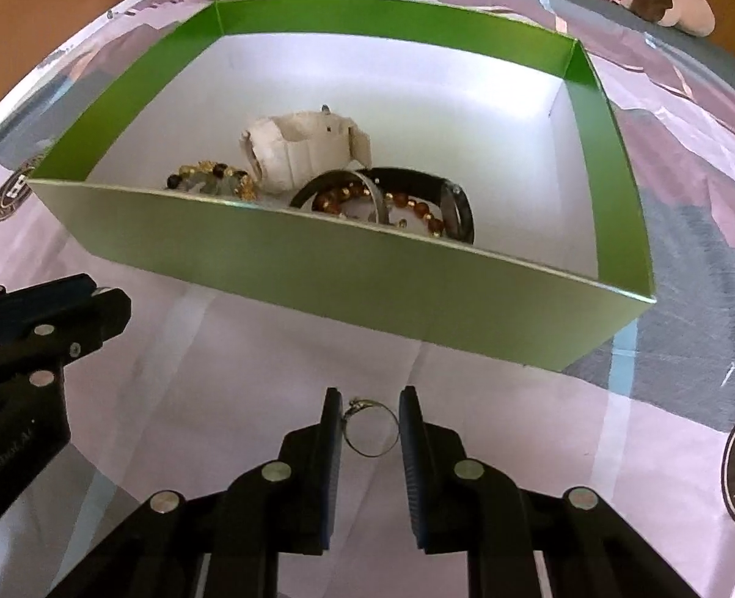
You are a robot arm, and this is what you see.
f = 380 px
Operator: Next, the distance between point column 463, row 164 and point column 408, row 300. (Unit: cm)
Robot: Approx. 12.3 cm
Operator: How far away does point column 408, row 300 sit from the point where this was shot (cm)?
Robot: Approx. 13.4 cm
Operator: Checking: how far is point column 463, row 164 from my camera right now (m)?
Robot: Approx. 0.214 m
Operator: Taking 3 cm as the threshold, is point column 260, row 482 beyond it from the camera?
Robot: Yes
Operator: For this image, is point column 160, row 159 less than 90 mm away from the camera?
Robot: No
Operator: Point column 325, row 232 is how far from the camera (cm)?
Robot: Approx. 10.9 cm
